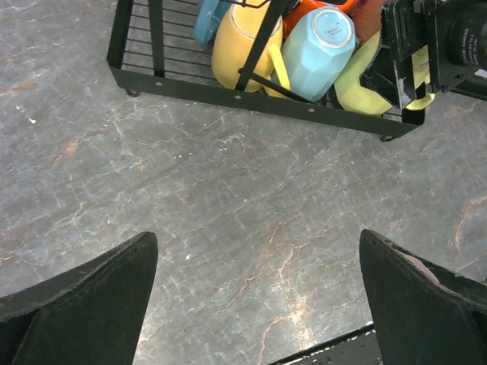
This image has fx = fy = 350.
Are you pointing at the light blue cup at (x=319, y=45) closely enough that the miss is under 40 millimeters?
no
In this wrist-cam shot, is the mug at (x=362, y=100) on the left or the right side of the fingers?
right
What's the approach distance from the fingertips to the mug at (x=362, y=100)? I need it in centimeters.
Roughly 29 centimeters ahead of the tips.
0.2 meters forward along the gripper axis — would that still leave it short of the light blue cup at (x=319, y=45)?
yes
